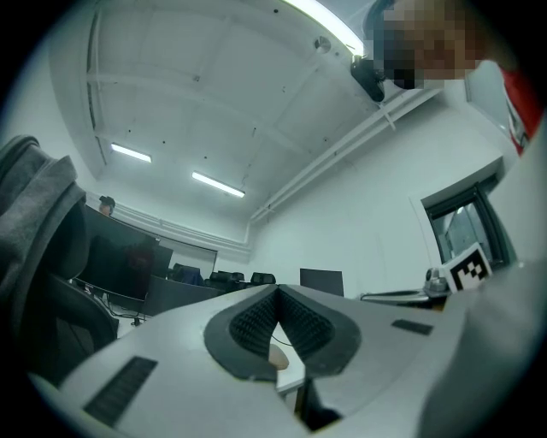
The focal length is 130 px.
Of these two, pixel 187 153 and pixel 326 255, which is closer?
pixel 326 255

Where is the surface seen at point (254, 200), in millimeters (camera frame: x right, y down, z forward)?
(-598, -532, 3820)

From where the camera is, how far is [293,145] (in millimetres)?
2193

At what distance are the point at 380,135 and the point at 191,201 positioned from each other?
4972 millimetres

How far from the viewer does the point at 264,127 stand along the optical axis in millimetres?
1908

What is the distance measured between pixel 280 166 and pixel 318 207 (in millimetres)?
1248

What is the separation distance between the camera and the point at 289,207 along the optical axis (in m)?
3.02

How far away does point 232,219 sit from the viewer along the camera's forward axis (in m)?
4.01

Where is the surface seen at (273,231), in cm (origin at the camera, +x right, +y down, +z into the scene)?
(-0.6, 33.1, 321.9)

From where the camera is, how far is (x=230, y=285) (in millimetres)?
2476

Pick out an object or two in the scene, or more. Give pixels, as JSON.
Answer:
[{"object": "case", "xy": [279, 358]}]

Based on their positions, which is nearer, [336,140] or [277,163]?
[336,140]

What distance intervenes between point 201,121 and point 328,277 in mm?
3091

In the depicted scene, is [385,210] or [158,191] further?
[158,191]

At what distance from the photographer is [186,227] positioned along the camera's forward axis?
283.0cm

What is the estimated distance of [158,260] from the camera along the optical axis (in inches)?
27.62

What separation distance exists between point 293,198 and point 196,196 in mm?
3005

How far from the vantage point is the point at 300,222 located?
2.51m
